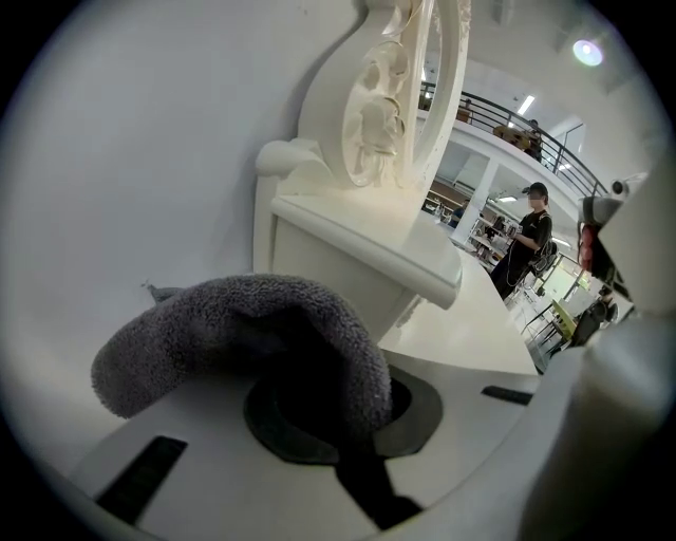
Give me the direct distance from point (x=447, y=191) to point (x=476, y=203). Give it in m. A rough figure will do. About 2.80 meters.
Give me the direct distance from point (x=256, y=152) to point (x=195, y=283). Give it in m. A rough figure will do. About 0.12 meters.
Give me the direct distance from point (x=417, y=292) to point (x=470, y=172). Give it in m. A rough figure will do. About 6.59 meters.
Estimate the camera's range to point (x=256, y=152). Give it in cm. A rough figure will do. About 10 centimeters.
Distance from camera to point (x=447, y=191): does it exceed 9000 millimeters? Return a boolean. False
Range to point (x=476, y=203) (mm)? About 2694 millimeters.
